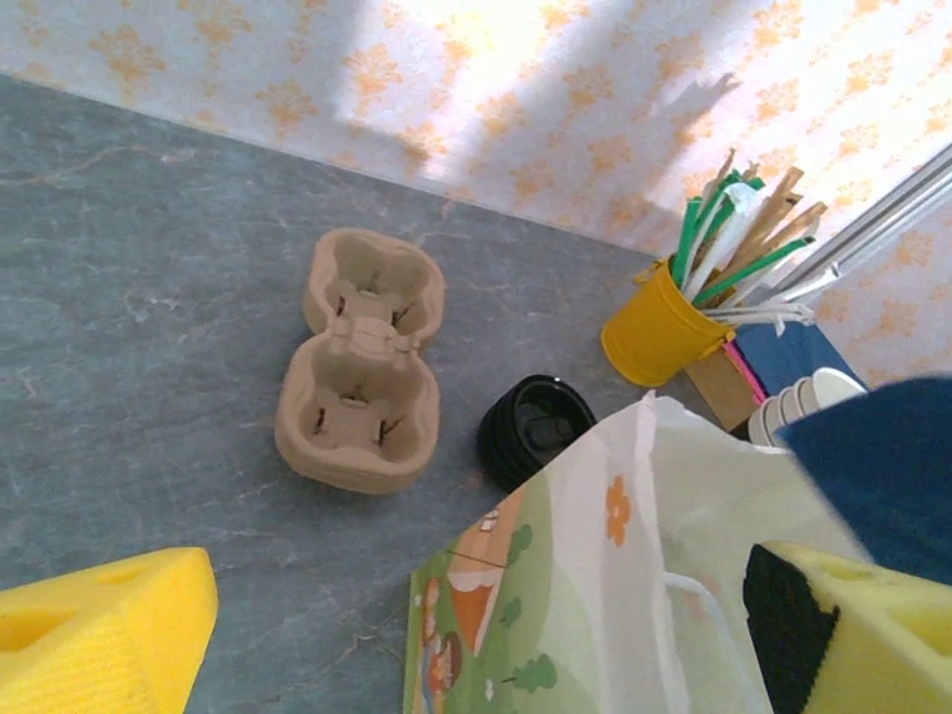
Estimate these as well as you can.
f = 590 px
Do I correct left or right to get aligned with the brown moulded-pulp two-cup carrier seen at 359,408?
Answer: Easy: left.
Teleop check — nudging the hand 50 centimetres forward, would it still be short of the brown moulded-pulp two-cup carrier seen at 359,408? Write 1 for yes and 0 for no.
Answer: 0
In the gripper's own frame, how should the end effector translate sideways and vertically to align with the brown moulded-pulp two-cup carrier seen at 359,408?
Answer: It's 8.7 centimetres left and 15.1 centimetres down in the gripper's frame.
